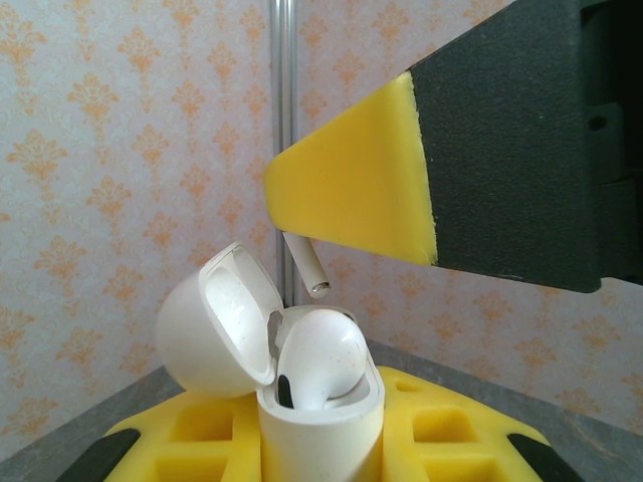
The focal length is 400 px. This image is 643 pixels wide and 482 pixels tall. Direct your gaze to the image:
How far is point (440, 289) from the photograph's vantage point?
680 millimetres

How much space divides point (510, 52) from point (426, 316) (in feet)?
2.24

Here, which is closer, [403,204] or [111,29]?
[403,204]

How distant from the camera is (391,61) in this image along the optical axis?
0.62 metres

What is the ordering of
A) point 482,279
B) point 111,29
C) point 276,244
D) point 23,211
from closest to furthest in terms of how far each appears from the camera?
1. point 23,211
2. point 111,29
3. point 482,279
4. point 276,244

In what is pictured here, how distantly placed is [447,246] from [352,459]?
0.126 feet

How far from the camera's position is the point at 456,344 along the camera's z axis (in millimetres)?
690

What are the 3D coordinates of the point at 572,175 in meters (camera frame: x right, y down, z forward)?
(0.046, -0.012, 0.070)

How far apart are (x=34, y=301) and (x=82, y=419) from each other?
7.07 inches

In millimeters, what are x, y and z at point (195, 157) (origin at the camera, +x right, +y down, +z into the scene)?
(-190, -133, 617)

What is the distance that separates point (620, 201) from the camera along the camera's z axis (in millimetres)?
78

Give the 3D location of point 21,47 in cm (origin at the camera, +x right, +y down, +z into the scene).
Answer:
(-30.8, -20.3, 40.9)

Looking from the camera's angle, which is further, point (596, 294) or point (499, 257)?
point (596, 294)

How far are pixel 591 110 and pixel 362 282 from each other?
0.70m

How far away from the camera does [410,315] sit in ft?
2.39

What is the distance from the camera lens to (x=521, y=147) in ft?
0.23

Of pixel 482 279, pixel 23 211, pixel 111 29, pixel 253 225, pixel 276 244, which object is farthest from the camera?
pixel 276 244

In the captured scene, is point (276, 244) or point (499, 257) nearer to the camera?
point (499, 257)

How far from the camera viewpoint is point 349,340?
0.204 ft

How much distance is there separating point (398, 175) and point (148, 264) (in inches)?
22.84

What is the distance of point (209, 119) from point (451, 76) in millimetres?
614

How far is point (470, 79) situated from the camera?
6.7 centimetres

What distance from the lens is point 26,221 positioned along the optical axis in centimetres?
44.1
